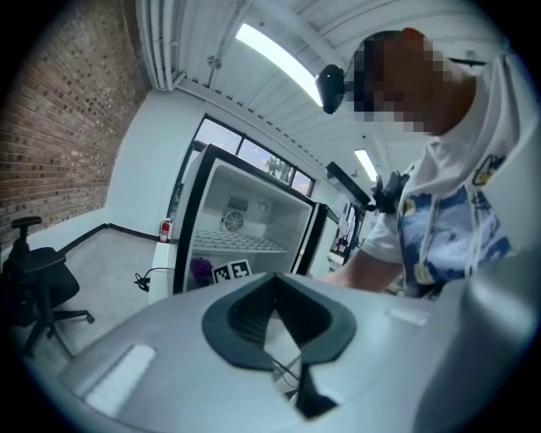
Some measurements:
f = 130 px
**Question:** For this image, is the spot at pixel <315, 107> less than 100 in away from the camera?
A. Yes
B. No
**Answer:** A

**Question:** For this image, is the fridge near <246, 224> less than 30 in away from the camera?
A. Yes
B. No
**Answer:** A

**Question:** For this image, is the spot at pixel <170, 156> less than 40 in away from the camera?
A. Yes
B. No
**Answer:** B

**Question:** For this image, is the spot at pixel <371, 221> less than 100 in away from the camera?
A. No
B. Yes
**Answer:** A

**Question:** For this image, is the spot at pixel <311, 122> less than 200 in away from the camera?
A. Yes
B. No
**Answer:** A

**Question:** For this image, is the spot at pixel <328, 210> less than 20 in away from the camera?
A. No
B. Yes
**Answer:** B

